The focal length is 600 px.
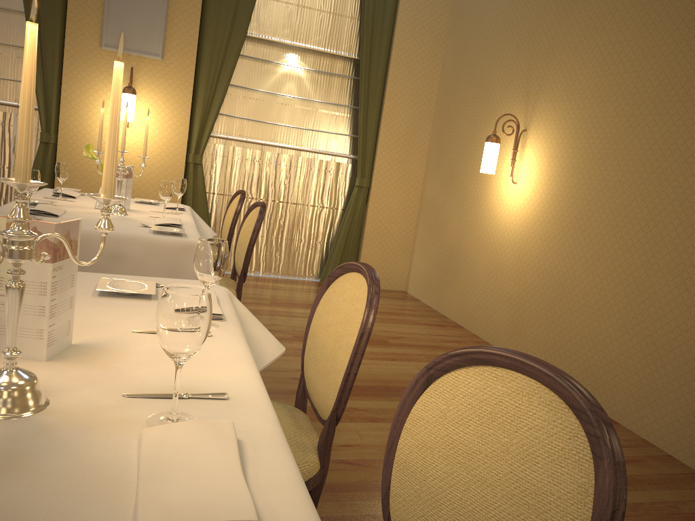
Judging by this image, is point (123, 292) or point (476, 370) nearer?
point (476, 370)

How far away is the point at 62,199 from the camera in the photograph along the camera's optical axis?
375cm

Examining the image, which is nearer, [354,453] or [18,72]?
[354,453]

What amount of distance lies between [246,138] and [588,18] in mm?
3217

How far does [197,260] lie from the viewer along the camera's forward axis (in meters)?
1.50

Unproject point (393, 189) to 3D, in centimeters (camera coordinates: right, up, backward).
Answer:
(47, 73, -623)

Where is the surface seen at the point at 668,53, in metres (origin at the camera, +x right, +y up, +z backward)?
(1.80, 1.16, -3.37)

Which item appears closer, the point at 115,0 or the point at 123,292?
the point at 123,292

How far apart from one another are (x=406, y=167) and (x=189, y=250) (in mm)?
3660

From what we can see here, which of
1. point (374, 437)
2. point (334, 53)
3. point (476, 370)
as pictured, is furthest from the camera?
point (334, 53)

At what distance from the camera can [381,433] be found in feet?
9.37

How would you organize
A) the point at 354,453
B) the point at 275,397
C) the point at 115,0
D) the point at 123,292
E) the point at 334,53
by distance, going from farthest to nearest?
1. the point at 334,53
2. the point at 115,0
3. the point at 275,397
4. the point at 354,453
5. the point at 123,292

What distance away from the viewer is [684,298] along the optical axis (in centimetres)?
312

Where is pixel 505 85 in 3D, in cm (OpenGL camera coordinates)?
(130, 144, -495)

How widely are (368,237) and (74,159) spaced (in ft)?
9.42

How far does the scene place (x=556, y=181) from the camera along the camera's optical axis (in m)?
4.20

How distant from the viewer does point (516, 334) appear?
177 inches

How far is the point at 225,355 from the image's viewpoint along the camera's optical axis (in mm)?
1362

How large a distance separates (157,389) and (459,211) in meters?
4.65

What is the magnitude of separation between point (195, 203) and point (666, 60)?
403 centimetres

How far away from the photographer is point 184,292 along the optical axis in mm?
1005

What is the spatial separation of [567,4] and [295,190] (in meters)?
3.00

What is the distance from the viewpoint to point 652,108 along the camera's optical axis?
3442mm
